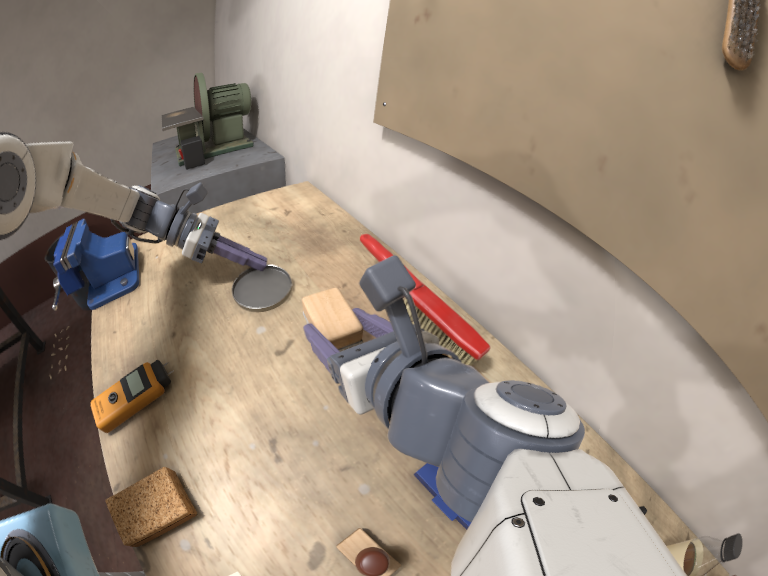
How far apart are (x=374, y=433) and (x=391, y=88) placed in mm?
504

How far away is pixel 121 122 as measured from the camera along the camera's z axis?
110.6 cm

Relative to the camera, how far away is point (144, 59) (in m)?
0.954

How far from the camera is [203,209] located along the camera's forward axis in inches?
30.92

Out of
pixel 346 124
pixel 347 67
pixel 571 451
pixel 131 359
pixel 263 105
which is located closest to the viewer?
pixel 571 451

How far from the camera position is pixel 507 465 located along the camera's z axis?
0.085m

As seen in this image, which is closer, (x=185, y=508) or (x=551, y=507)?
(x=551, y=507)

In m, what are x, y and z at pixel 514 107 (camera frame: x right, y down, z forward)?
(0.150, -0.208, 0.272)

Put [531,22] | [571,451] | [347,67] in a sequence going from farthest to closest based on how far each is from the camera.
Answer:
[347,67]
[531,22]
[571,451]

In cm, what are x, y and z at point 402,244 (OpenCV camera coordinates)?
(3.7, -8.6, 57.6)

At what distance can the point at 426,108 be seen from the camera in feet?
1.209

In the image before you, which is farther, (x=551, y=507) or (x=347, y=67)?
(x=347, y=67)

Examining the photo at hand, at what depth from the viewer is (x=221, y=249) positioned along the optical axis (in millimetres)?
439

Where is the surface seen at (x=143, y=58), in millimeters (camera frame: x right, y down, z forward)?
(-1444, -1378, 945)

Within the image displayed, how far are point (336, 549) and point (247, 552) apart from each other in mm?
99

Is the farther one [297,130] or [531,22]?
[297,130]

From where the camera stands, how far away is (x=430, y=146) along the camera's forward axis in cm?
42.3

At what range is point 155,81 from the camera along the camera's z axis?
110.4 centimetres

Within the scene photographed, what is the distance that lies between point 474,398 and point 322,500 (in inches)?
9.93

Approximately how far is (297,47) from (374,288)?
794 millimetres

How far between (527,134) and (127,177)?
224.9 cm

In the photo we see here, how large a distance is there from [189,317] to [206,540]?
33.7 centimetres

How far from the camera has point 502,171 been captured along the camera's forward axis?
324mm
